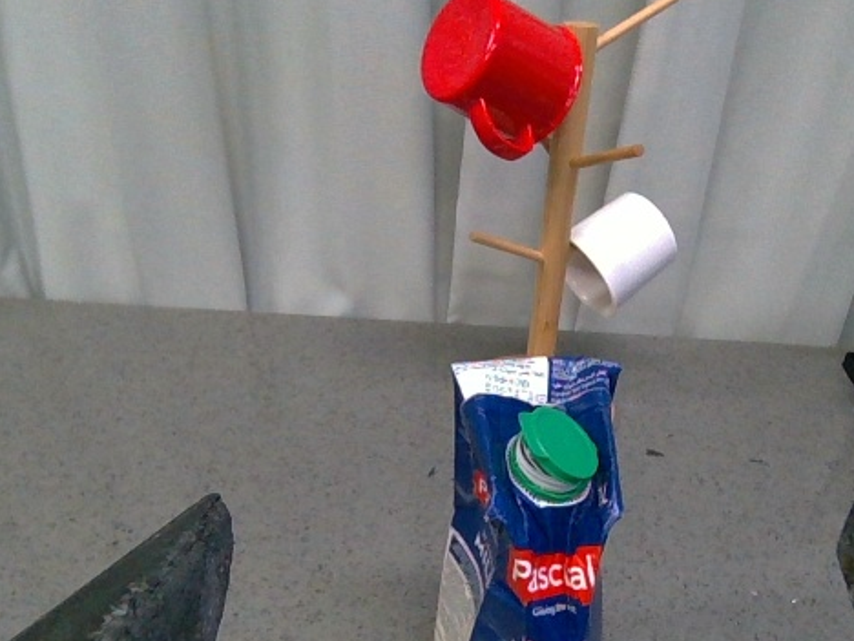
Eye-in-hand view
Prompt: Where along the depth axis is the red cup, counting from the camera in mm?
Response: 402 millimetres

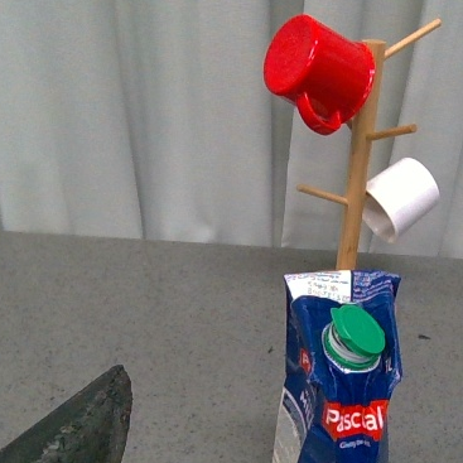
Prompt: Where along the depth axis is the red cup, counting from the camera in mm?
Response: 403 millimetres

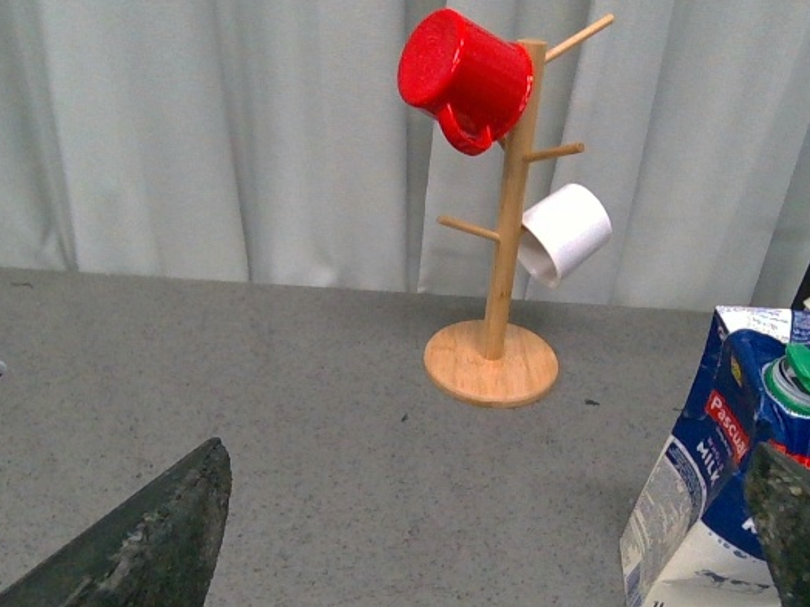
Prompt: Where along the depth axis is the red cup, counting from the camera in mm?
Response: 402 millimetres

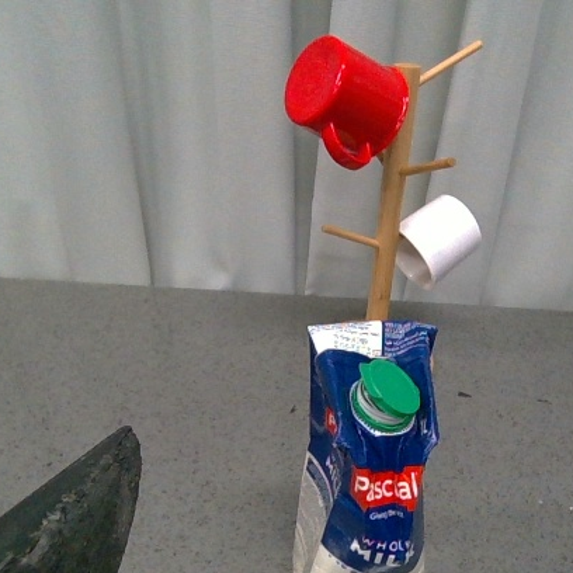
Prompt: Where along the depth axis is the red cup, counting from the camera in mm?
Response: 402 millimetres

